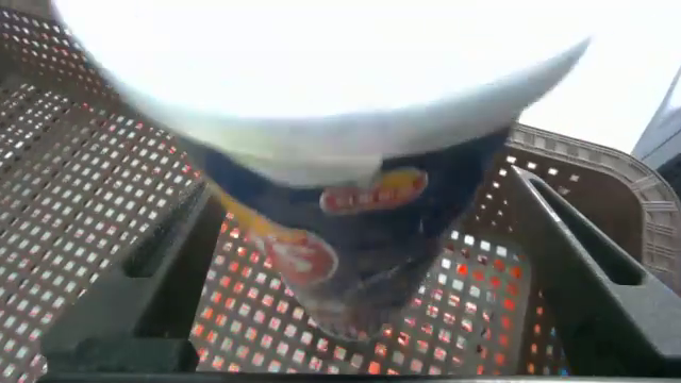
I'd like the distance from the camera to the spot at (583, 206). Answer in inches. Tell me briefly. Approximately 7 inches.
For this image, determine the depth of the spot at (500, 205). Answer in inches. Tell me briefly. Roughly 8 inches from the viewpoint.
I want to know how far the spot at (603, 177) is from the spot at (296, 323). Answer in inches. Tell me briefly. That's roughly 7 inches.
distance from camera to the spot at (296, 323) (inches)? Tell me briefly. Its depth is about 9 inches.
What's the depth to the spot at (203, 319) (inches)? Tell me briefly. Roughly 9 inches from the viewpoint.
